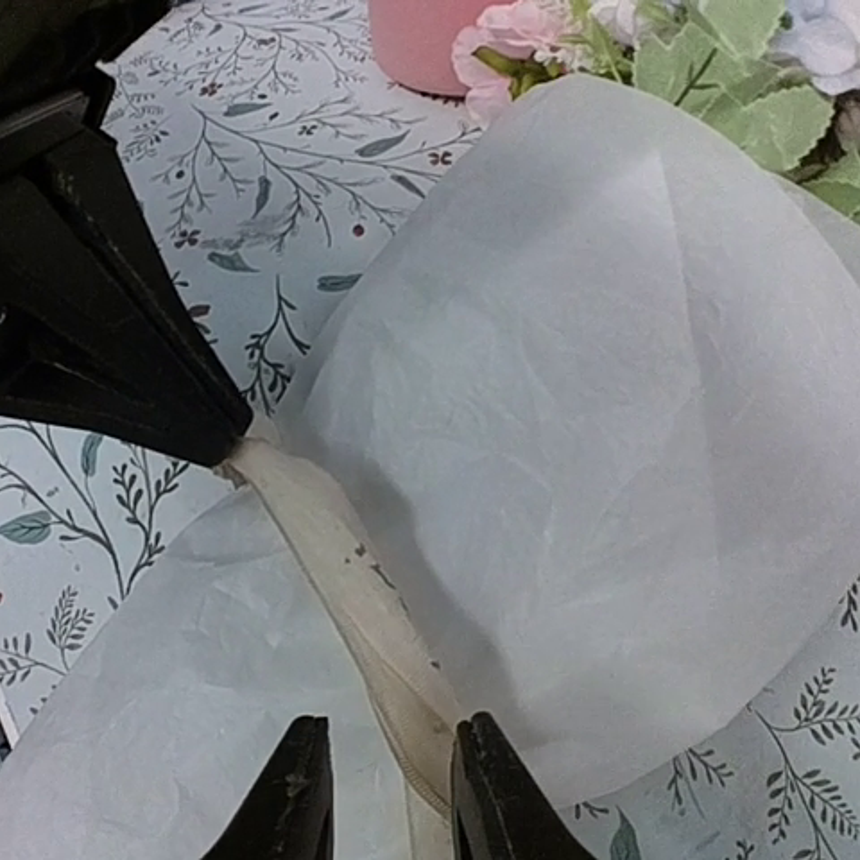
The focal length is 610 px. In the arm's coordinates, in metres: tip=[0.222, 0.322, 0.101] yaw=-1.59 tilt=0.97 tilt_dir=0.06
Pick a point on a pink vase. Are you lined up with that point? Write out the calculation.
Pink vase: pixel (412, 31)
Going straight down, the gripper lands at: (402, 739)
Error right in the picture ≈ 0.016 m
Error up in the picture ≈ 0.338 m
Picture right, in the arm's axes = (cos(yaw), sin(yaw)) = (cos(-1.59), sin(-1.59)) = (-0.019, -1.000)
Picture up, in the arm's axes = (-sin(yaw), cos(yaw)) = (1.000, -0.019)
Move = error right · picture right + error up · picture up = 0.016 · (-0.019, -1.000) + 0.338 · (1.000, -0.019) = (0.338, -0.022) m
Goal = tip + move = (0.222, 0.322) + (0.338, -0.022) = (0.560, 0.300) m
Length of the move = √(0.338² + (-0.022)²) = 0.339 m
Lined up (within 0.02 m)? 0.339 ≥ 0.02, so no
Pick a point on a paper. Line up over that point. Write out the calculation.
Paper: pixel (613, 407)
Going straight down, the gripper lands at: (402, 739)
Error right in the picture ≈ 0.054 m
Error up in the picture ≈ 0.072 m
Picture right, in the arm's axes = (cos(yaw), sin(yaw)) = (cos(-1.59), sin(-1.59)) = (-0.019, -1.000)
Picture up, in the arm's axes = (-sin(yaw), cos(yaw)) = (1.000, -0.019)
Move = error right · picture right + error up · picture up = 0.054 · (-0.019, -1.000) + 0.072 · (1.000, -0.019) = (0.071, -0.055) m
Goal = tip + move = (0.222, 0.322) + (0.071, -0.055) = (0.293, 0.267) m
Length of the move = √(0.071² + (-0.055)²) = 0.090 m
Lined up before the move (within 0.02 m)? 0.090 ≥ 0.02, so no
